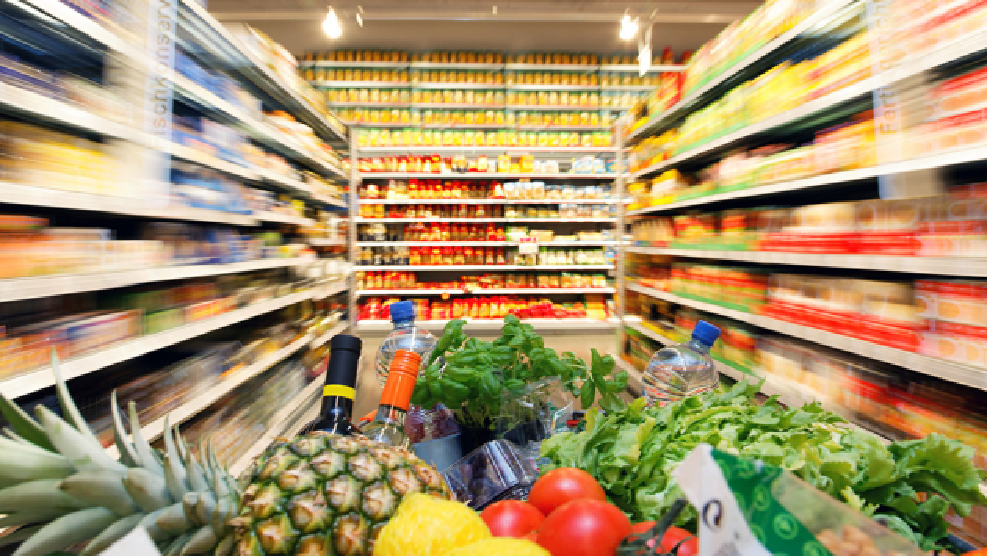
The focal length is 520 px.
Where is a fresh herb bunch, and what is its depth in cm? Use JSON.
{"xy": [508, 373], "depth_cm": 57.3}
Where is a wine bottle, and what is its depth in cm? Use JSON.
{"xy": [339, 387], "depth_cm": 46.4}
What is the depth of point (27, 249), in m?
0.699
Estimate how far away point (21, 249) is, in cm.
69.0
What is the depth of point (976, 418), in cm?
74.8
